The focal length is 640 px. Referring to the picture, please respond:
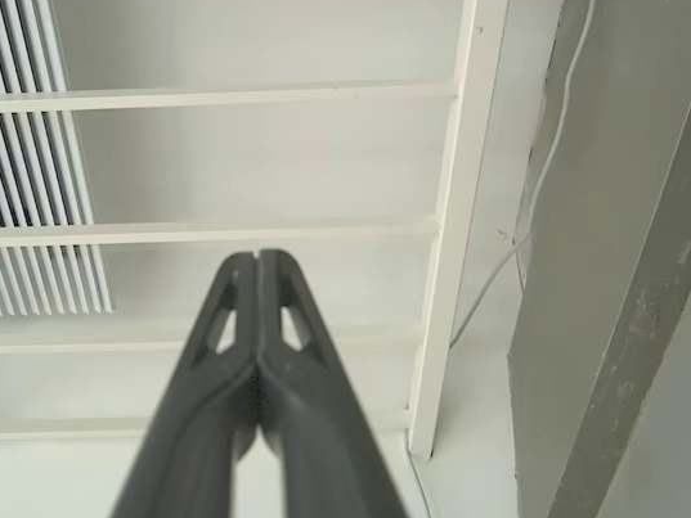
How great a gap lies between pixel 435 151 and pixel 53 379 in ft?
2.520

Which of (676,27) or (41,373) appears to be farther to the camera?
(41,373)

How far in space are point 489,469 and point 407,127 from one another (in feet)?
1.968

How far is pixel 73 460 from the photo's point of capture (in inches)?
42.03

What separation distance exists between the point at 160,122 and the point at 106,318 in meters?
0.360

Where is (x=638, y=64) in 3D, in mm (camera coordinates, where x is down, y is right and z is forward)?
(-214, 318, 734)

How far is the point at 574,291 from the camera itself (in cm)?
92.1

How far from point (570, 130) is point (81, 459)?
0.948 m

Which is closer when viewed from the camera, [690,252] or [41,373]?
[690,252]

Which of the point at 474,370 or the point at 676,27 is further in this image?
the point at 474,370

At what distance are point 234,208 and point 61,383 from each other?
17.10 inches

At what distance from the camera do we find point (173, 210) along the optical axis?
108.3cm

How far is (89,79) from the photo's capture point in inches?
36.74

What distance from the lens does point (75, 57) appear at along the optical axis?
0.907m

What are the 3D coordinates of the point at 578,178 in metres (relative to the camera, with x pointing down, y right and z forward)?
(-0.109, 0.303, 0.889)

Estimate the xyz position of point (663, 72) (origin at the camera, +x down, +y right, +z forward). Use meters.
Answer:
(-0.193, 0.323, 0.692)

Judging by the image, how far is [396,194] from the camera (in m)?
1.119

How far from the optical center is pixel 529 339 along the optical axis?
1.082m

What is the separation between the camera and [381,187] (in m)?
1.106

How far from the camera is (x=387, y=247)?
114.8 centimetres

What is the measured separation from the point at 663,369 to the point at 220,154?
697 millimetres
